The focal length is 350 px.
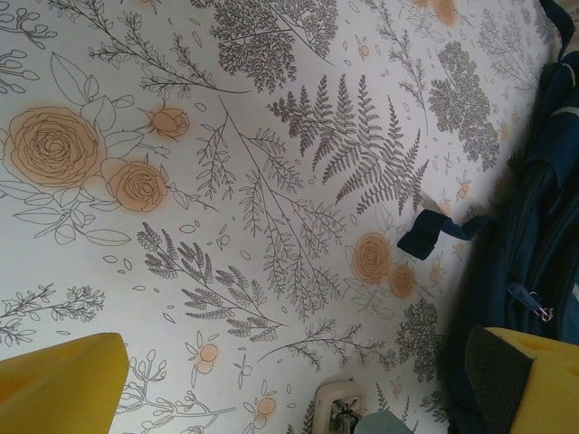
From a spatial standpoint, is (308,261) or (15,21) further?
(308,261)

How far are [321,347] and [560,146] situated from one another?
1.013ft

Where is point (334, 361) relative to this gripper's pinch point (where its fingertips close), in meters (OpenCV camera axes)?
(0.029, 0.071, 0.164)

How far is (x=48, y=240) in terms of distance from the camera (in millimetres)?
167

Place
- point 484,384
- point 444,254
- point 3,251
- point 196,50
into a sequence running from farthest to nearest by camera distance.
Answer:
point 444,254, point 196,50, point 3,251, point 484,384

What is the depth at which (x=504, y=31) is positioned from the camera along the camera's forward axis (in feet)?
1.217

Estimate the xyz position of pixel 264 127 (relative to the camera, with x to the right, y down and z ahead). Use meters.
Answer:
(-0.018, -0.058, 0.225)

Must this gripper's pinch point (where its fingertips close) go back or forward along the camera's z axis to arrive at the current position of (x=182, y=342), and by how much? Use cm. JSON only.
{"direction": "forward", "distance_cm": 10.6}

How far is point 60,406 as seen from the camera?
68 mm

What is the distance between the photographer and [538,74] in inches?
16.19

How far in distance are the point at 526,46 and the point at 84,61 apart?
17.54 inches

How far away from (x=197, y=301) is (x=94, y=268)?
0.189 feet

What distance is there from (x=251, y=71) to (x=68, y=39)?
9.8 cm

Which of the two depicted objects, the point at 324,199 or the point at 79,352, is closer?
the point at 79,352

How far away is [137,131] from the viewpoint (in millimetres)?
186

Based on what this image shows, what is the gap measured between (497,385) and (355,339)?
0.638 ft

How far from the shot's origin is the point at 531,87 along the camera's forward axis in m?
0.403

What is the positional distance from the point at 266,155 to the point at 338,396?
0.598 ft

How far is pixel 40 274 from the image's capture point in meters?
0.165

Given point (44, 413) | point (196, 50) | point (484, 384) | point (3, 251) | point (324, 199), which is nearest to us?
point (44, 413)

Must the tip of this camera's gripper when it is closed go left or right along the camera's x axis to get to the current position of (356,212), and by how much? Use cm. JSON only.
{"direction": "right", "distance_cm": 4.7}

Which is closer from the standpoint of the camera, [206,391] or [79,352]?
[79,352]

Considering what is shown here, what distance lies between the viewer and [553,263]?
31.2 cm

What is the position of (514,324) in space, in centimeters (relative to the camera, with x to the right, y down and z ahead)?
(18.9, 9.1, 29.8)

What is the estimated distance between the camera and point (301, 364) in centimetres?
24.3

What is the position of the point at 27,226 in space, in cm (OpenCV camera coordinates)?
(-12.3, 0.4, 16.2)

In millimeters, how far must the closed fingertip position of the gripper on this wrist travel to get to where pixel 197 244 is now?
125
